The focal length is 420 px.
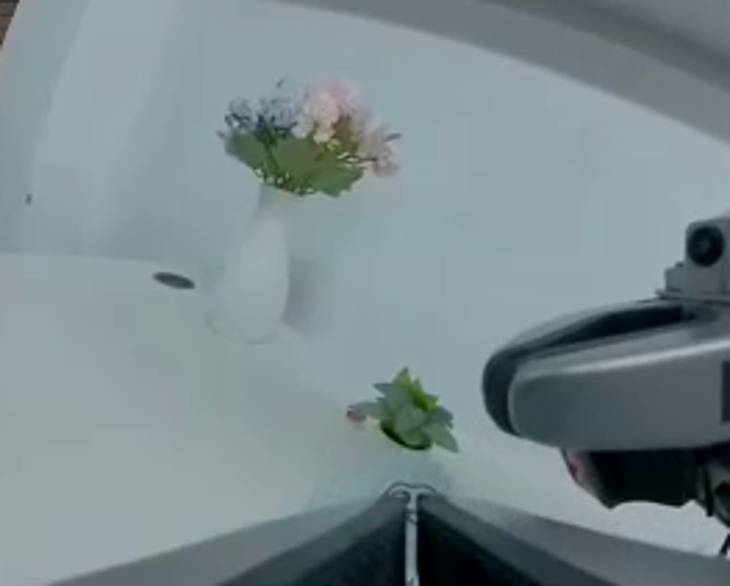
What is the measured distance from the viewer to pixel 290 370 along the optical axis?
0.512 meters

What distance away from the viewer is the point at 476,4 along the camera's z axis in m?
0.678

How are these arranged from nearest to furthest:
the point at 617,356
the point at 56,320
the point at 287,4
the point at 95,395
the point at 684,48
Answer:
the point at 617,356
the point at 95,395
the point at 56,320
the point at 684,48
the point at 287,4

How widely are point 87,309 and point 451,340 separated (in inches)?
22.09

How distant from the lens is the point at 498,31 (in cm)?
66.9

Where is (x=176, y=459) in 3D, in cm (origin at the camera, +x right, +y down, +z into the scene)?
(-14.3, 12.4, 29.2)

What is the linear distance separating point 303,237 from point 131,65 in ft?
2.164

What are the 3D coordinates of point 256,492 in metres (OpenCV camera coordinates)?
(-0.082, 0.147, 0.289)

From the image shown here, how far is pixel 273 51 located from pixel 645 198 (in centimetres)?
78.6

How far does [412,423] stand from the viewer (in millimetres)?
334

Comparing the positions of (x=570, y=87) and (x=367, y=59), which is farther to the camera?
(x=367, y=59)

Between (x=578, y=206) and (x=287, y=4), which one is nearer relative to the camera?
(x=578, y=206)

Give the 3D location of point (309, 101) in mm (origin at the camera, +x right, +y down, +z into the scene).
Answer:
(-61, -202, 421)

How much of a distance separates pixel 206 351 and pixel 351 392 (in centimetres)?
18.1

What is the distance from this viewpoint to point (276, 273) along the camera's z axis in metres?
0.541

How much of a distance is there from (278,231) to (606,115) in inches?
22.63

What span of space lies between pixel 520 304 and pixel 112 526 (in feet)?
2.118

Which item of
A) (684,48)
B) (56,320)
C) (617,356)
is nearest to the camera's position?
(617,356)

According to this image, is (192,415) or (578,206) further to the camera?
(578,206)

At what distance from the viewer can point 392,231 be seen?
0.759m

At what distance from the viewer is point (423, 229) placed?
0.740 metres

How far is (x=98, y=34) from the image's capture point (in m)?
0.805

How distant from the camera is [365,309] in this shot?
0.786 meters
